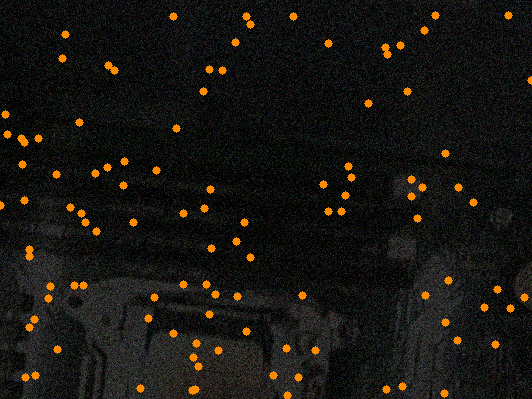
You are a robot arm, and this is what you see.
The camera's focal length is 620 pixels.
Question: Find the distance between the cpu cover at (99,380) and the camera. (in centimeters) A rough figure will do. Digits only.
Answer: 20

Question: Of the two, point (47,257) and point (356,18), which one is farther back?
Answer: point (47,257)

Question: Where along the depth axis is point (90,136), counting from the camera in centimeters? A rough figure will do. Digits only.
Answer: 21

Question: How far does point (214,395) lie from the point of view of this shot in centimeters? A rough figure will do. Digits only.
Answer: 20

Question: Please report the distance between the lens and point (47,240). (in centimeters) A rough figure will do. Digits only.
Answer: 21

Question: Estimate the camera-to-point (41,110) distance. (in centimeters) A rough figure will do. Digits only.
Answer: 22

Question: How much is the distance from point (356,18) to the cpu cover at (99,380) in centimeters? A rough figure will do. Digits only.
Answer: 14

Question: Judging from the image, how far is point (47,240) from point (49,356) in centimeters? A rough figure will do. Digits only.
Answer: 4

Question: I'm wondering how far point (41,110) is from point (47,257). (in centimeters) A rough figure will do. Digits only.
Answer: 5

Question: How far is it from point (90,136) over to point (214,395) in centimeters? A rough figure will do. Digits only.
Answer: 10

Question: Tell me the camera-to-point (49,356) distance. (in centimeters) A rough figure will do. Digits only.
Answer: 20

